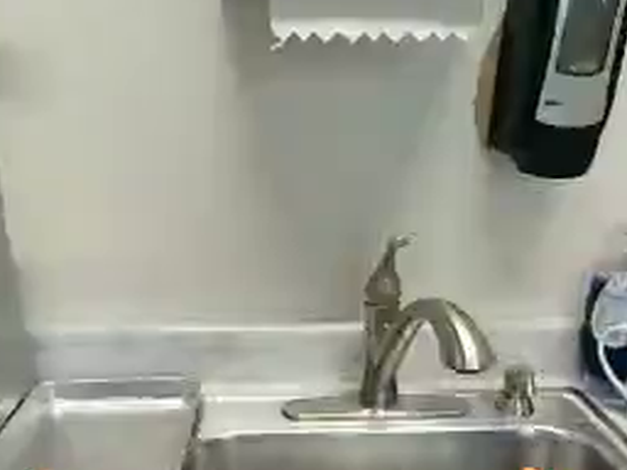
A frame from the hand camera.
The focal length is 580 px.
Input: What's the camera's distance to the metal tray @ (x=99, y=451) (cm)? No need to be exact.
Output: Looks like 68 cm.
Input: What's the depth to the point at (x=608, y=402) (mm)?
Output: Looks like 826 mm.
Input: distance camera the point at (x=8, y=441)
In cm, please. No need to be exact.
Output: I'd say 66 cm.
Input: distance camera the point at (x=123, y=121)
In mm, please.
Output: The depth is 780 mm.
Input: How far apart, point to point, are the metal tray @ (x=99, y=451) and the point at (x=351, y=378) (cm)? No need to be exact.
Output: Roughly 37 cm.
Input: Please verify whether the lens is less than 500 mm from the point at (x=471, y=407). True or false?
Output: false
